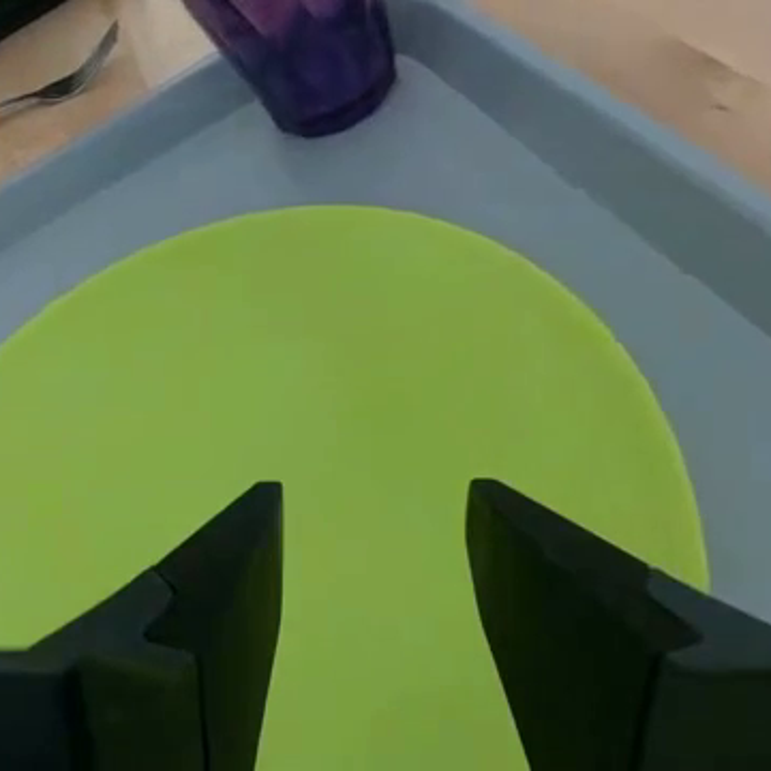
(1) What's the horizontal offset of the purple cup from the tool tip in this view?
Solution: left 0.4 inches
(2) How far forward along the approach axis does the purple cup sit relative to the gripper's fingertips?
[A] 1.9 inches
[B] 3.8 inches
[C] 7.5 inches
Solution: C
